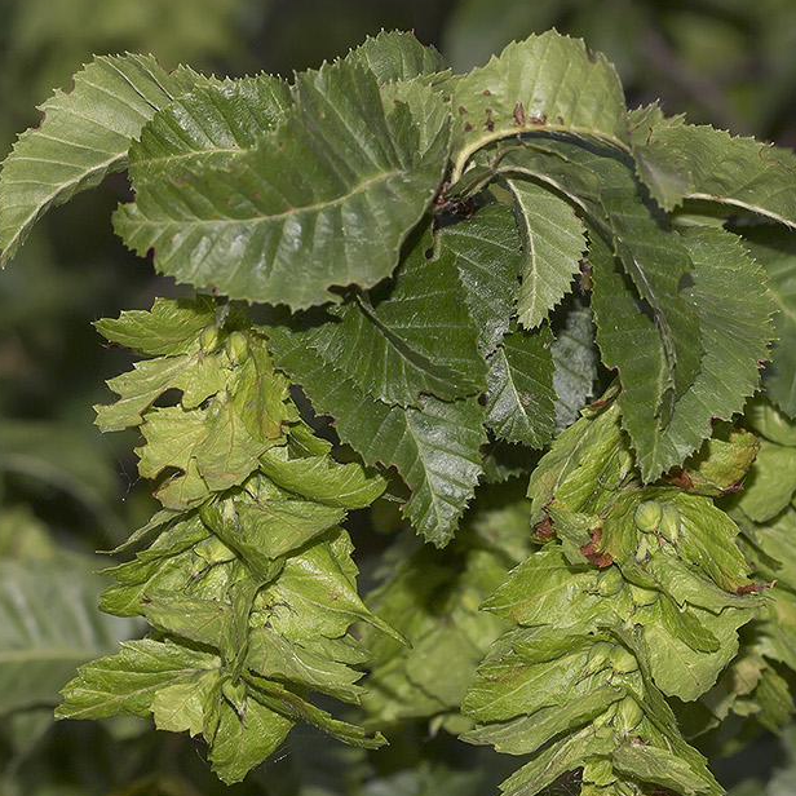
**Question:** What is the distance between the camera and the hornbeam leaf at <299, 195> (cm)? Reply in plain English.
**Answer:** The z-distance from the camera to the hornbeam leaf at <299, 195> is 33.2 centimetres.

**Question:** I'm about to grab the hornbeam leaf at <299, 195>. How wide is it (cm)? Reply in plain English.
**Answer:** The estimated width of the hornbeam leaf at <299, 195> is 2.4 centimetres.

